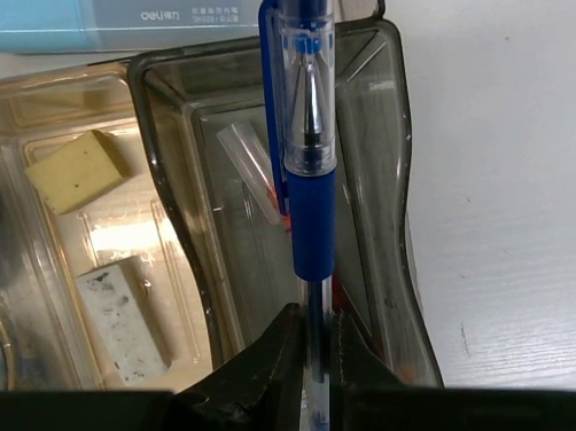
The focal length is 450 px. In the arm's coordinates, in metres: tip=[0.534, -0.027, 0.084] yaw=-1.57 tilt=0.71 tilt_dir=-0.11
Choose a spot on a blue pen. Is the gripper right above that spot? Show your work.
Blue pen: pixel (311, 208)
Spot straight below the gripper: (317, 318)
Error right in the image ≈ -0.004 m
Error up in the image ≈ 0.038 m
Image right, in the arm's axes = (cos(yaw), sin(yaw)) = (cos(-1.57), sin(-1.57)) = (0.001, -1.000)
Image up, in the arm's axes = (-sin(yaw), cos(yaw)) = (1.000, 0.001)
Move = error right × image right + error up × image up = -0.004 × (0.001, -1.000) + 0.038 × (1.000, 0.001) = (0.038, 0.004) m
Goal = tip + move = (0.534, -0.027) + (0.038, 0.004) = (0.572, -0.023) m
Distance to move = √(0.038² + 0.004²) = 0.038 m
Lined up (within 0.02 m)? 0.038 ≥ 0.02, so no
